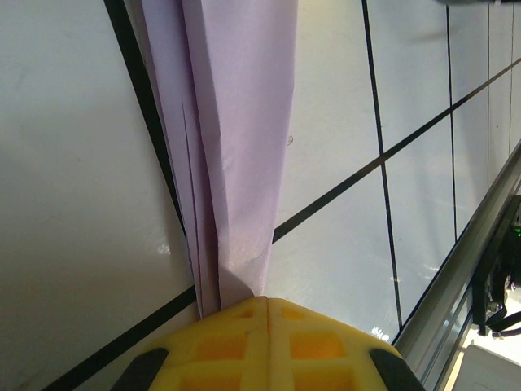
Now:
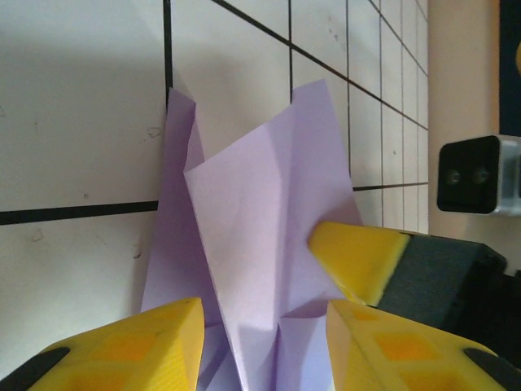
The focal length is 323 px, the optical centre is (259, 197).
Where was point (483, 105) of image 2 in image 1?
out of view
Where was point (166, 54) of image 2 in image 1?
out of view
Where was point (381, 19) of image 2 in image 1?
out of view
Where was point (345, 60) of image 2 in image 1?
out of view
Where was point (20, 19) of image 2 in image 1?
out of view
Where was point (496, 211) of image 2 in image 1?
moved
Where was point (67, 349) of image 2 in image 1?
on the gripper
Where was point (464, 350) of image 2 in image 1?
on the gripper
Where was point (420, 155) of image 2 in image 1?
out of view
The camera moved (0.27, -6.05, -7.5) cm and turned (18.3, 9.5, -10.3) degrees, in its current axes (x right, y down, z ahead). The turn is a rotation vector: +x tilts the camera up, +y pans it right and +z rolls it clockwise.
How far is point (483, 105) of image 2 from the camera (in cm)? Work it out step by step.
Match in image 1: out of view, so can't triangulate
Estimated depth: about 60.2 cm
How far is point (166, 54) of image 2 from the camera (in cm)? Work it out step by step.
Match in image 1: out of view, so can't triangulate
Estimated depth: about 13.6 cm
